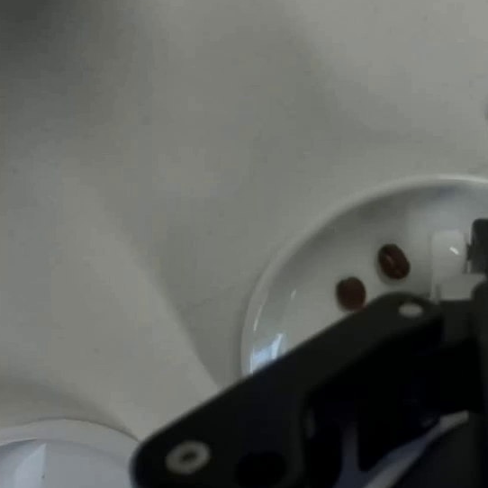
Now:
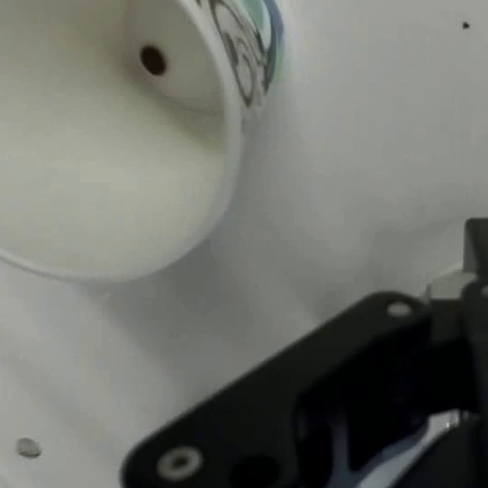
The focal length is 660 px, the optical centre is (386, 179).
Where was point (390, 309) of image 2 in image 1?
on the gripper
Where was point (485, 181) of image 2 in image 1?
[419, 82]
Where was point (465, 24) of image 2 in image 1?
out of view
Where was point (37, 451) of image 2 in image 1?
out of view
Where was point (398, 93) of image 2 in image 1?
out of view
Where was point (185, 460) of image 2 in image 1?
on the gripper
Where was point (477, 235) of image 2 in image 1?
on the gripper
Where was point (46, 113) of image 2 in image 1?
out of view
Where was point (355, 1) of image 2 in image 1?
out of view
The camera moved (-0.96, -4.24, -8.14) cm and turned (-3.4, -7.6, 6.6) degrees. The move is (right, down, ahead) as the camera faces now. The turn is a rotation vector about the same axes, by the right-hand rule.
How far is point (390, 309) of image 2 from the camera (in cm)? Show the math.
Match in image 1: it moves with the camera, so can't triangulate
Depth ≈ 12.0 cm
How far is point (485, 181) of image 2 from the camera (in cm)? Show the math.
Match in image 1: (419, 82)
Lens distortion: small
With the camera's turn undone = (419, 82) rotated by (3.4, 7.6, -6.6) degrees = (494, 32)
Shift in y = 32 - 181 = -149 px
Pixels from centre = 32 - 179 = -147 px
Depth = (focal length * move down - pixels from centre * move ahead) / shift = (660 * (-4.24) - (-147) * (-8.14)) / (-149) = (-2798.4 - 1196.58) / (-149) = -3994.98 / (-149) = 26.8 cm
